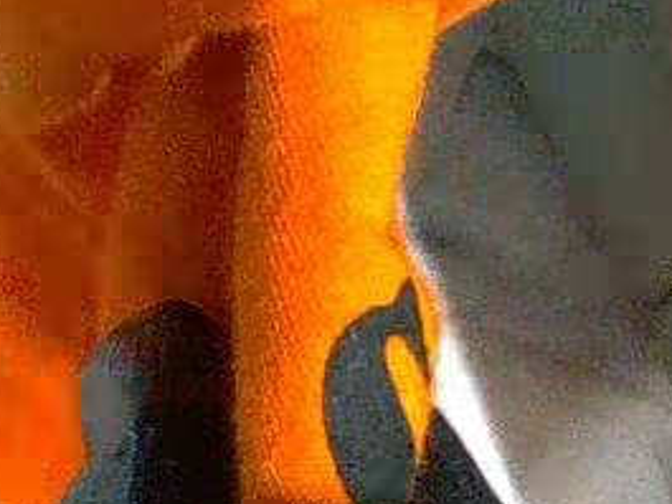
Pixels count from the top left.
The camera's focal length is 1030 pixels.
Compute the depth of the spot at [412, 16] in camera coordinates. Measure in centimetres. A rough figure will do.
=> 7cm
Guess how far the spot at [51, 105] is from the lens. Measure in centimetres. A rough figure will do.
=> 8cm
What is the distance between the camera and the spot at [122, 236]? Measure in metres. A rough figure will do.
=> 0.08m
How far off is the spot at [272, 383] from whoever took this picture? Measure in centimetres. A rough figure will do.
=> 6cm
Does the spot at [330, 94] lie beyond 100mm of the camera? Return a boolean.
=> false
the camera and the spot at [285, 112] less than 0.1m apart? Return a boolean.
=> true
